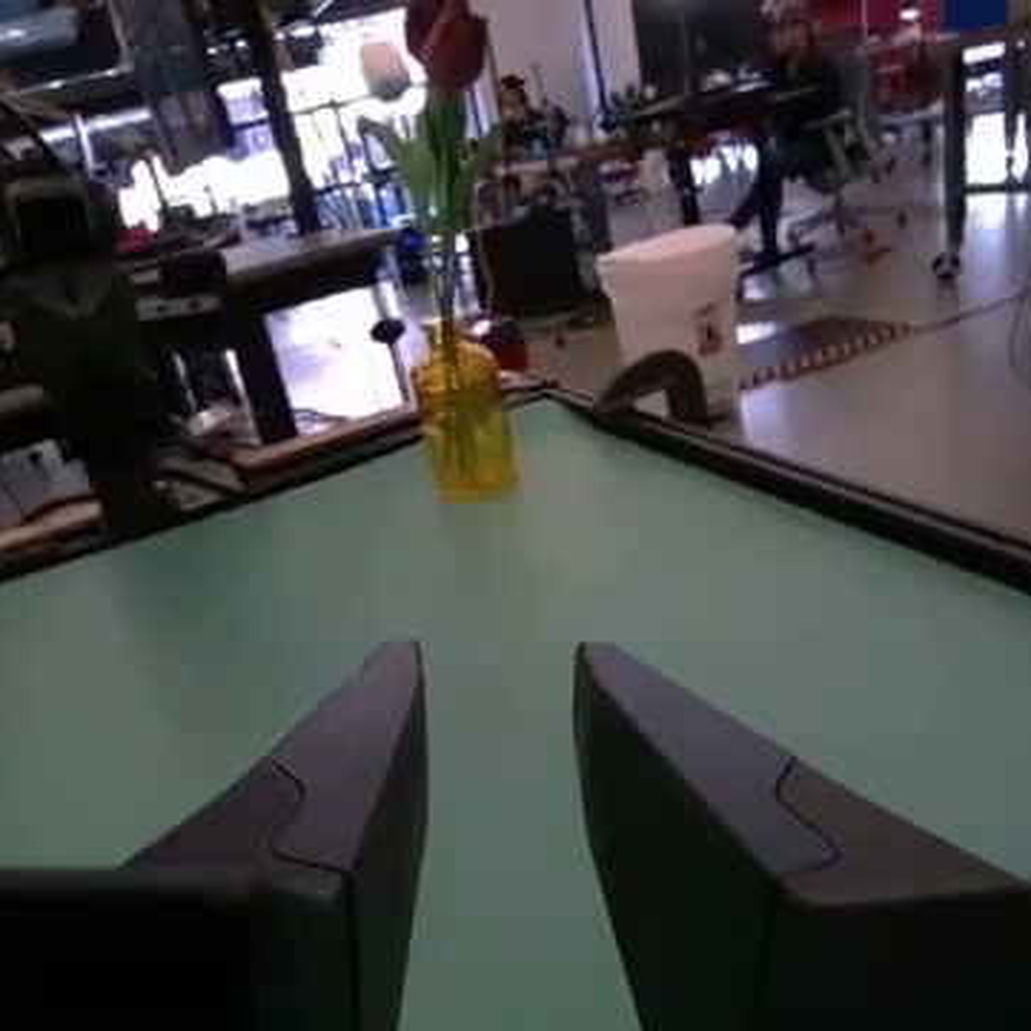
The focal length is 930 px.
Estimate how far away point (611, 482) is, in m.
0.644
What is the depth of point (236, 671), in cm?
51.0
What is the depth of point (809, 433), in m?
2.879
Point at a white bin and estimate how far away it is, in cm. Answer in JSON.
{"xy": [674, 273], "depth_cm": 292.4}
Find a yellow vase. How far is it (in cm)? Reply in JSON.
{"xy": [456, 373], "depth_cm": 65.5}
